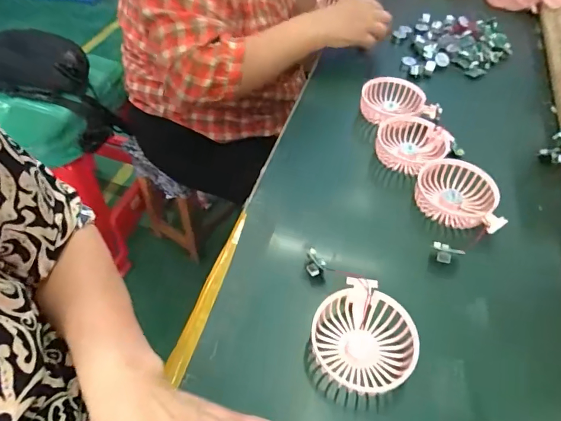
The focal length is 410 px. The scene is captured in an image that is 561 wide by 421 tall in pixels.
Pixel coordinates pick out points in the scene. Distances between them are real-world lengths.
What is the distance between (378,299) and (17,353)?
0.938 ft

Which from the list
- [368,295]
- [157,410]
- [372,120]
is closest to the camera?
[157,410]

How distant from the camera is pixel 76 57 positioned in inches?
35.26

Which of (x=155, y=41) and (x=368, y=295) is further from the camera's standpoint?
(x=155, y=41)

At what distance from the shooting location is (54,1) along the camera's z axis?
7.422 feet

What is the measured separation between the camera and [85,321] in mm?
306

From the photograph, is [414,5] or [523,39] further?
[414,5]

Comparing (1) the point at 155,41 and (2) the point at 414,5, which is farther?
(2) the point at 414,5

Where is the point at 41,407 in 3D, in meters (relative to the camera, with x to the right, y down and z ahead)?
(-0.185, 0.152, 0.311)

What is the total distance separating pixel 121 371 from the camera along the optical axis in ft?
0.928

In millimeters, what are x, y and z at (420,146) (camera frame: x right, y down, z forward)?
(187, -86, 542)

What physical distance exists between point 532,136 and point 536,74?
0.175 m

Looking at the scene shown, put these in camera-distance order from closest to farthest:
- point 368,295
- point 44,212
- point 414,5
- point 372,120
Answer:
1. point 44,212
2. point 368,295
3. point 372,120
4. point 414,5

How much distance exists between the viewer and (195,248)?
47.57 inches

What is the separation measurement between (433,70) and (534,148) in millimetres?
202

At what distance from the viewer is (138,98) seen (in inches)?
31.83

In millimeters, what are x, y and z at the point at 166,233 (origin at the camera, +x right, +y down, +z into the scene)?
(-351, 71, 1251)

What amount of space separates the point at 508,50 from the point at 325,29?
1.101ft

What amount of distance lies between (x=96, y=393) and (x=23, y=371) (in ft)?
0.167

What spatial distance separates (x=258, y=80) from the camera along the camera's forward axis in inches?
27.11

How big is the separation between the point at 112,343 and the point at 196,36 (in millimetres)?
469

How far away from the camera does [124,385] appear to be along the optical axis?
0.276m

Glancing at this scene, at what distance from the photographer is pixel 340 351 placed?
1.190 ft
